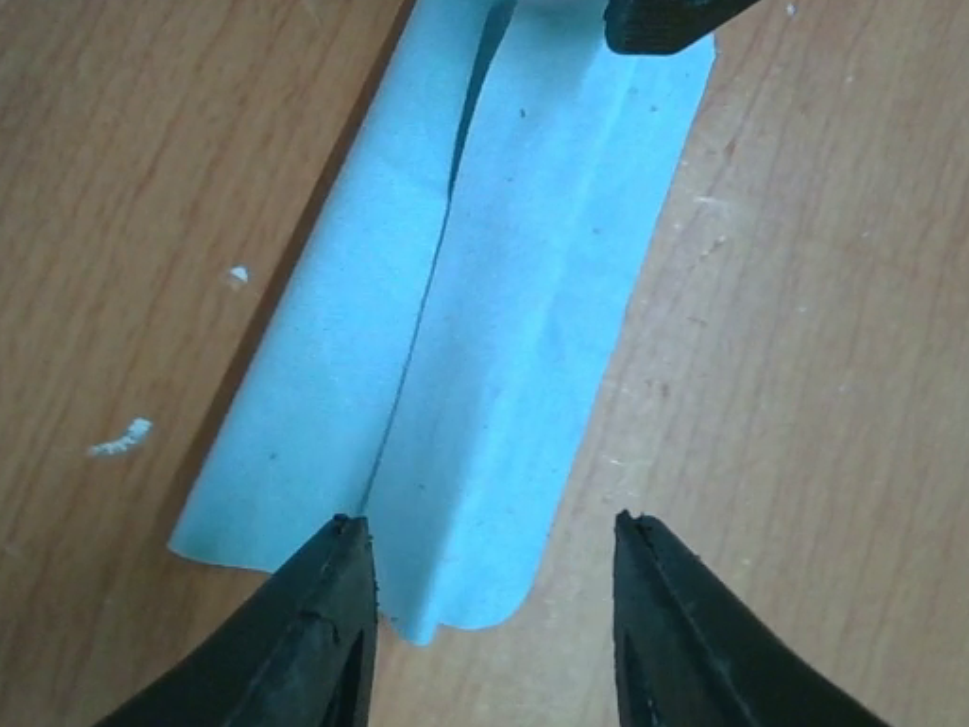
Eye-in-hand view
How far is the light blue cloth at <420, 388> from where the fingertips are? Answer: The light blue cloth at <420, 388> is located 4.7 cm from the end effector's fingertips.
